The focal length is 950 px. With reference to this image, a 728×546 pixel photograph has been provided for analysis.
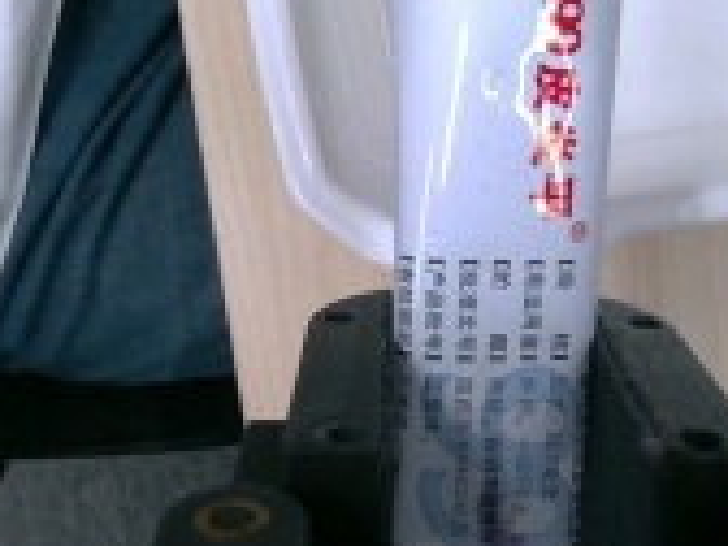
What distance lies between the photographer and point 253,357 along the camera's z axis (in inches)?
11.87

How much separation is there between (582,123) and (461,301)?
2.0 cm

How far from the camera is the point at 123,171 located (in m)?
0.349

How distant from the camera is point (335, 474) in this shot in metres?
0.077

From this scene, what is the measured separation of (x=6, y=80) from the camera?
327 mm

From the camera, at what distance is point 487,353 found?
0.092m

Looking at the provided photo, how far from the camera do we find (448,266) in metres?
0.091

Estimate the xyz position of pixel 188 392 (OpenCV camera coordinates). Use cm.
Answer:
(-9.1, 6.3, 49.4)

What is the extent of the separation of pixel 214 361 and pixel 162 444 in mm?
123

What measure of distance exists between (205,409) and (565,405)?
0.418m

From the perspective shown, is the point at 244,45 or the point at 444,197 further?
the point at 244,45

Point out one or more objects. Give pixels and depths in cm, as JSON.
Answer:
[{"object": "tube", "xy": [496, 171], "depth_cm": 8.9}]

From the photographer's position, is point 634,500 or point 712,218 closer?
point 634,500

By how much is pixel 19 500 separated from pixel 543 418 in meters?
1.137

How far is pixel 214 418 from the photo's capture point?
1.627ft

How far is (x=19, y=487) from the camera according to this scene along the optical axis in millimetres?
1113

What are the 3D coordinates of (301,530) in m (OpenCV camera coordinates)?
(-0.005, 0.020, 0.071)
